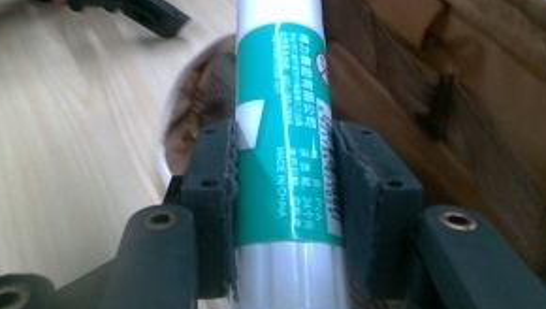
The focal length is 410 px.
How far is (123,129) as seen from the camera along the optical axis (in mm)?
241

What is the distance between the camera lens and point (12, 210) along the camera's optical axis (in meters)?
0.218

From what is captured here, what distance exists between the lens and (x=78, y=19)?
300 mm

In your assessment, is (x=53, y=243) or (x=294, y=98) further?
(x=53, y=243)

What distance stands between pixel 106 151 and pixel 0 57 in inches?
5.32

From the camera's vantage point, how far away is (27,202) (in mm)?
219

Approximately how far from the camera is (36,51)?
0.284 m

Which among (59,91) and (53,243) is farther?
(59,91)

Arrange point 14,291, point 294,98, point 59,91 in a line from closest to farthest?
point 14,291, point 294,98, point 59,91

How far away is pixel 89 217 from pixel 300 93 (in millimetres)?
156

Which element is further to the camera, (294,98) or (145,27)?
(145,27)

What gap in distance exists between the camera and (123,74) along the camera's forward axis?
26.5cm

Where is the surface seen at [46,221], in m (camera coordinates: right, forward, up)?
(-0.121, 0.213, -0.036)

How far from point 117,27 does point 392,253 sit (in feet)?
0.908

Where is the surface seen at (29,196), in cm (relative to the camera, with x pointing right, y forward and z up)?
(-13.6, 22.1, -2.4)

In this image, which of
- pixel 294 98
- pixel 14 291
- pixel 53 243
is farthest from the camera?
pixel 53 243

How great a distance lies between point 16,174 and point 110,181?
60 mm

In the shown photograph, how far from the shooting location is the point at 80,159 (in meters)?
0.232

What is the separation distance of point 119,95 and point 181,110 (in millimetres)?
71

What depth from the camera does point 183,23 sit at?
26.4cm

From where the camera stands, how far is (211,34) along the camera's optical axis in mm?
286

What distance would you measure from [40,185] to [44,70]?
95 millimetres

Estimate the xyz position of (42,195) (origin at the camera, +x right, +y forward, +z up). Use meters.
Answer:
(-0.128, 0.221, -0.023)
